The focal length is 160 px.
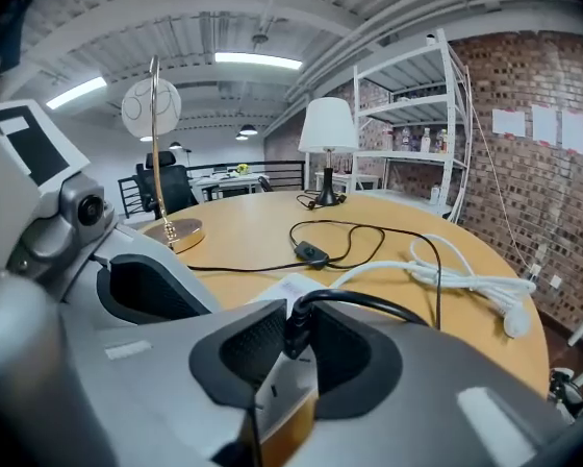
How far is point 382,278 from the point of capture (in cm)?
19.1

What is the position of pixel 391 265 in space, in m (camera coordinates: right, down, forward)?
(0.113, 0.037, 0.156)

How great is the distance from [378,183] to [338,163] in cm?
91.1

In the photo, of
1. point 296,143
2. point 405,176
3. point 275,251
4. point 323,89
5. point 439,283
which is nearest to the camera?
point 439,283

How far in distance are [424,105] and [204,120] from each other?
233.12 inches

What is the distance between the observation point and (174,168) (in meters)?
1.369

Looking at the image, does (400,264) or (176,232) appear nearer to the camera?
(400,264)

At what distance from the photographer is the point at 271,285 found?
7.62 inches

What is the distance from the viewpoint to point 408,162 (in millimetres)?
1320

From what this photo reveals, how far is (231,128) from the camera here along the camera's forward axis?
459.9cm

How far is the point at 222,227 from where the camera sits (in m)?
0.375

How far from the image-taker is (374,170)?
5.939 ft

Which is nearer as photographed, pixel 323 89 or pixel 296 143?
pixel 323 89

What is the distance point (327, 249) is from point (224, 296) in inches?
7.07

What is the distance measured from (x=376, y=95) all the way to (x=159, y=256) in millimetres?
2448

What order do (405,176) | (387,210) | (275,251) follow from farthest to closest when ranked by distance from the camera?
1. (405,176)
2. (387,210)
3. (275,251)

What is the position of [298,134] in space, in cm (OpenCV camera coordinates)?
(14.0, -244.0, 347.1)

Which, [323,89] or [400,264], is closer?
[400,264]

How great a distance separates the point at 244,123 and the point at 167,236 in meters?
5.811

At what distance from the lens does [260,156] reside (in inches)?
202.78

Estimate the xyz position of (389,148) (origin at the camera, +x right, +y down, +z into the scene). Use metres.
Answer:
(0.881, -0.763, 1.140)

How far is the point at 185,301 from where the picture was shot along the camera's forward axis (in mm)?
85

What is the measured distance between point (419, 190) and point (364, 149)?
967 millimetres
